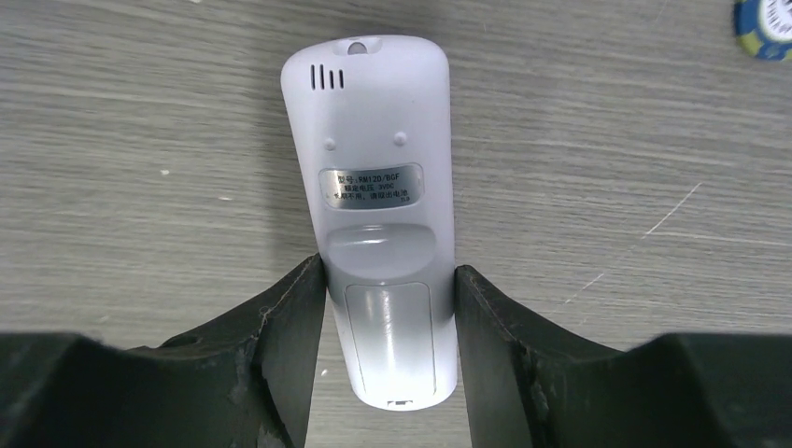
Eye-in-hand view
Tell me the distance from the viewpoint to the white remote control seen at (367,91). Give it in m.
0.106 meters
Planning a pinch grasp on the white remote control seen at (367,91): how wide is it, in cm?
4.4 centimeters
